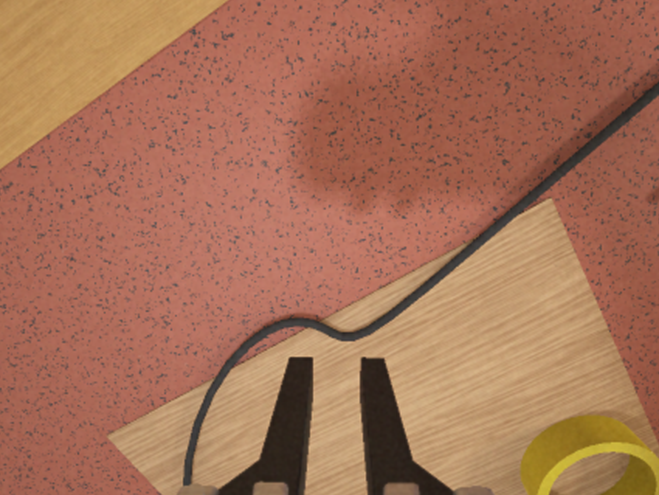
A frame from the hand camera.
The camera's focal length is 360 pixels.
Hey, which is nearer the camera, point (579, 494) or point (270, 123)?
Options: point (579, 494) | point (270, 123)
point (270, 123)
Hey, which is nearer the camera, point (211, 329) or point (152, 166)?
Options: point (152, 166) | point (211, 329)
point (152, 166)
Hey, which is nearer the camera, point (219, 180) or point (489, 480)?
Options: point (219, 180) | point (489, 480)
point (219, 180)
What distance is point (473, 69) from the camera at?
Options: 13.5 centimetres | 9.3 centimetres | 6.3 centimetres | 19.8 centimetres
19.8 centimetres
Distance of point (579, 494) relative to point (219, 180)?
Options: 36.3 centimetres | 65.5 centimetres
36.3 centimetres
